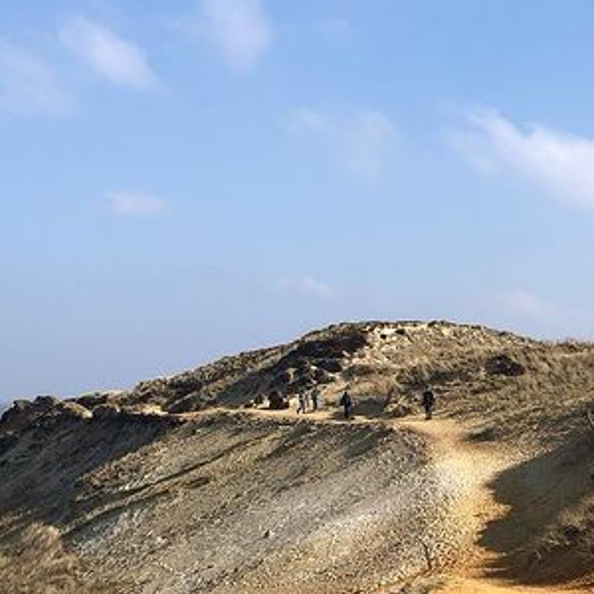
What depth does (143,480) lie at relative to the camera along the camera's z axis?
131ft

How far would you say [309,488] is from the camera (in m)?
30.1

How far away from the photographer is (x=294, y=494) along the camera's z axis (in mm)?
30029

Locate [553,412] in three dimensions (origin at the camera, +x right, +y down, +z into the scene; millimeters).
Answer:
(8650, 3943, 32356)

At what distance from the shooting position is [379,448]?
31646 millimetres

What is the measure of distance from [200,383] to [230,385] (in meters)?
6.00

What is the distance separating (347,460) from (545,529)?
1148 cm

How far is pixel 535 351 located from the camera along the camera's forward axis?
48.0 meters

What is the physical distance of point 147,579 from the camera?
1042 inches

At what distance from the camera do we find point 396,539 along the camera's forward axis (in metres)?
22.6

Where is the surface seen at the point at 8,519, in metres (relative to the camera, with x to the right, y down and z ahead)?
(-12.78, 10.01, 44.71)

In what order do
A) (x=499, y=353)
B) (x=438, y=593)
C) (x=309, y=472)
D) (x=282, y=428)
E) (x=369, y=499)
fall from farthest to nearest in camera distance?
1. (x=499, y=353)
2. (x=282, y=428)
3. (x=309, y=472)
4. (x=369, y=499)
5. (x=438, y=593)

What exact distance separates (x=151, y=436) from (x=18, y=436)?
60.5ft

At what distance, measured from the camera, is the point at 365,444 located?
32882 mm

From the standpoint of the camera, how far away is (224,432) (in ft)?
142

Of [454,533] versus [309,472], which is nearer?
[454,533]

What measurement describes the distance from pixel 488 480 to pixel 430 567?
734cm

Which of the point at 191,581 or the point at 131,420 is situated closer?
the point at 191,581

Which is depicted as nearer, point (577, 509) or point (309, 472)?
point (577, 509)

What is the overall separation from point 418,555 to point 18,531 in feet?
79.1

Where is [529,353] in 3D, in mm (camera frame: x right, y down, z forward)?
(11344, 2803, 46900)

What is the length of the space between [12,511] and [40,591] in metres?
19.3

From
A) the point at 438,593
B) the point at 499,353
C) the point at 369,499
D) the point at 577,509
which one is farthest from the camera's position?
the point at 499,353
